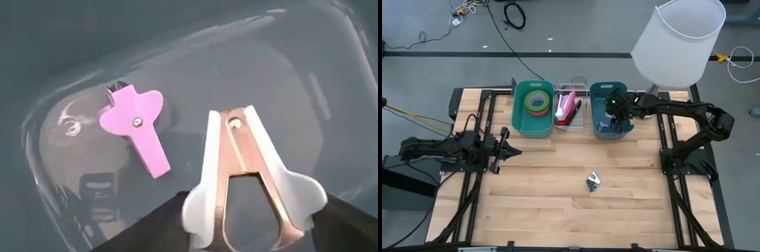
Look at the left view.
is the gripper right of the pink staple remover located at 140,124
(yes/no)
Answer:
Yes
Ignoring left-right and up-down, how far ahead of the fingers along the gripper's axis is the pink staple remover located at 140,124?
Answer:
5.0 cm
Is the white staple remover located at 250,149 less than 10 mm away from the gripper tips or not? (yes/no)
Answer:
No
